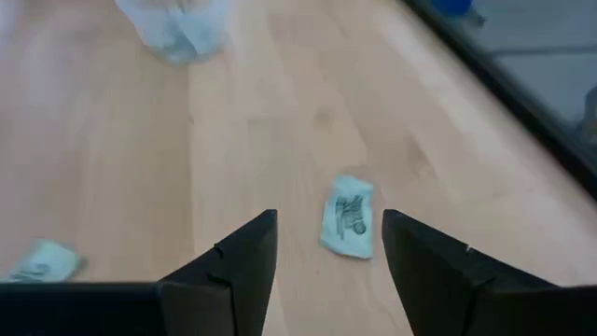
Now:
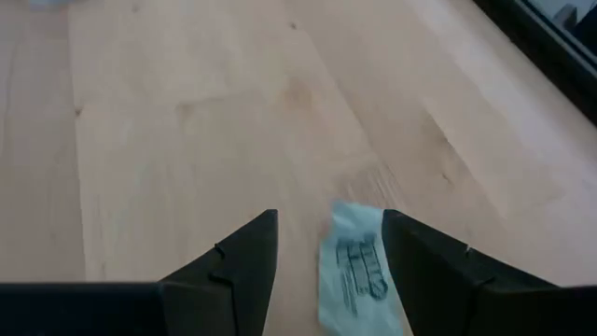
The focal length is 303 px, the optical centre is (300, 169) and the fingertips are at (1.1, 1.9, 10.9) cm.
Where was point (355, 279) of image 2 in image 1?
[345, 221]
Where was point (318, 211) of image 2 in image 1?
[327, 185]
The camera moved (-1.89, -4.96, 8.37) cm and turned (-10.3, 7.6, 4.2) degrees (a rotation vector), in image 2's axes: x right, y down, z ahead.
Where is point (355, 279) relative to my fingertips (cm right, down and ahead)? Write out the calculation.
In image 1: (345, 221)
Lens distortion: small
With the camera's turn undone = (345, 221) rotated by (10.3, -7.6, -4.2) degrees = (306, 164)
Disparity in y = 164 - 279 = -115 px
Pixels from centre = 164 - 169 = -5 px
Depth = (focal length * move down - pixels from centre * move ahead) / disparity = (303 * (-4.96) - (-5) * 8.37) / (-115) = (-1502.88 - (-41.85)) / (-115) = -1461.03 / (-115) = 12.7 cm
Right of the camera = (x - centre x) * depth / focal length = (355 - 300) * 12.7 / 303 = 2.3 cm
Down from the camera = (y - centre y) * depth / focal length = (279 - 169) * 12.7 / 303 = 4.6 cm
From the fingertips = (right, down, depth) - fingertips = (2.3, 4.6, 12.7) - (1.1, 1.9, 10.9) = (1.2, 2.7, 1.8) cm
Between the fingers? no
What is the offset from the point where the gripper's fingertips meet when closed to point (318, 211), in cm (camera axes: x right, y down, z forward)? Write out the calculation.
In image 1: (327, 185)
Lens distortion: small
With the camera's turn undone = (327, 185) rotated by (10.3, -7.6, -4.2) degrees = (286, 130)
Disparity in y = 130 - 211 = -81 px
Pixels from centre = 130 - 169 = -39 px
Depth = (focal length * move down - pixels from centre * move ahead) / disparity = (303 * (-4.96) - (-39) * 8.37) / (-81) = (-1502.88 - (-326.43)) / (-81) = -1176.45 / (-81) = 14.5 cm
Right of the camera = (x - centre x) * depth / focal length = (318 - 300) * 14.5 / 303 = 0.9 cm
Down from the camera = (y - centre y) * depth / focal length = (211 - 169) * 14.5 / 303 = 2.0 cm
From the fingertips = (right, down, depth) - fingertips = (0.9, 2.0, 14.5) - (1.1, 1.9, 10.9) = (-0.2, 0.1, 3.6) cm
Between the fingers? no
